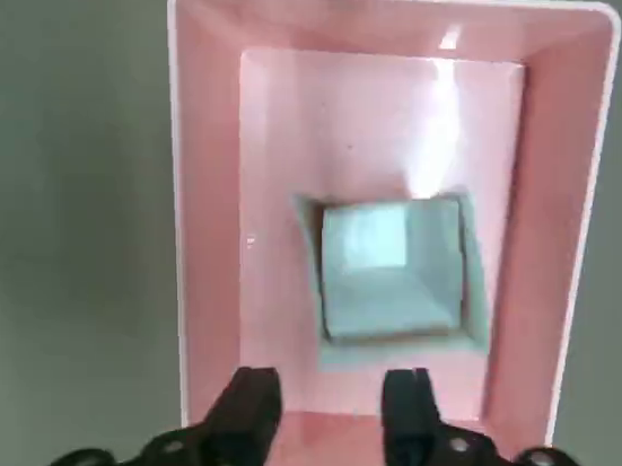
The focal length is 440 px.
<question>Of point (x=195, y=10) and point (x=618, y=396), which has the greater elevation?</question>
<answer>Point (x=195, y=10).</answer>
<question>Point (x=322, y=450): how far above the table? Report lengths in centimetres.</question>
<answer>Approx. 4.8 cm.</answer>
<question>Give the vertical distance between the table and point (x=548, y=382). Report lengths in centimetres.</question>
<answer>Approx. 9.3 cm.</answer>
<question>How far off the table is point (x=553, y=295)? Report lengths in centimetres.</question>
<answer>Approx. 8.2 cm.</answer>
